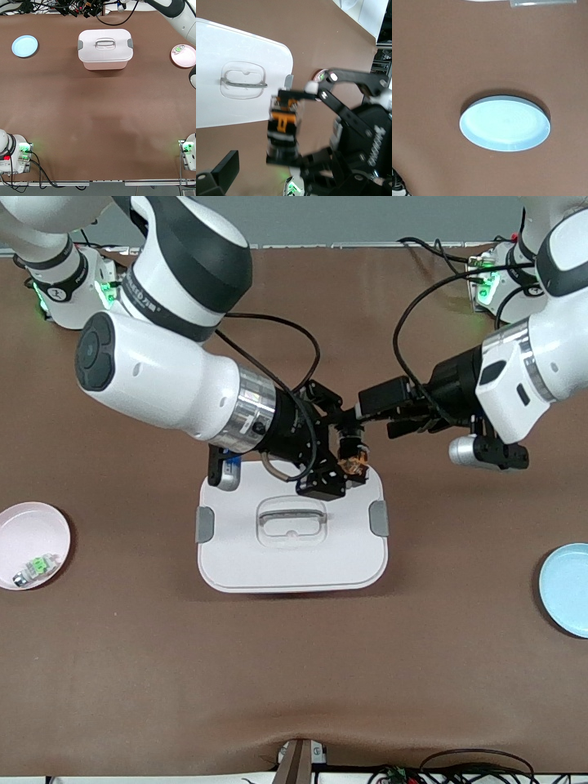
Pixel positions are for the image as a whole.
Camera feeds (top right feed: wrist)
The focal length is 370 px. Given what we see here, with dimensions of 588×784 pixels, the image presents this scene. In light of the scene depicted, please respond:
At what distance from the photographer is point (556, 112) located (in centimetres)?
74.7

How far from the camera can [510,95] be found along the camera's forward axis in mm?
718

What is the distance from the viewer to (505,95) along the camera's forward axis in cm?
71.8

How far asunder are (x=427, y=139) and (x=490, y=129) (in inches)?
6.05

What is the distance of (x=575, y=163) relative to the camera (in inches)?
35.59

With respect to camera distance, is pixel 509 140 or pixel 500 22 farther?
pixel 509 140

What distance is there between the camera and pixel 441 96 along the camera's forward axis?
0.740m

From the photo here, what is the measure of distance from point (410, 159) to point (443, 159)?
80 mm

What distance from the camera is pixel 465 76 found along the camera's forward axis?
0.689 metres

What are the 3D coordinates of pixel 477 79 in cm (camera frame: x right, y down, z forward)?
(-2.1, -3.3, 69.0)

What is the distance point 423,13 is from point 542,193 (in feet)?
2.188

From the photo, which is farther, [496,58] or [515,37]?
[496,58]

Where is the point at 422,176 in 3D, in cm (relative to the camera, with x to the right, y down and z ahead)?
(-17.2, 20.5, 101.2)

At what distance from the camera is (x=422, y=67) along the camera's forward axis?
0.682 m

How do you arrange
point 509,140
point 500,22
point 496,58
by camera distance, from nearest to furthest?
point 500,22
point 496,58
point 509,140

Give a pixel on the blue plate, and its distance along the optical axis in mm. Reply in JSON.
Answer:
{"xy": [504, 124], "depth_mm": 787}

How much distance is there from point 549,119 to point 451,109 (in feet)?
0.655

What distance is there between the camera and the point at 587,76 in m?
0.656
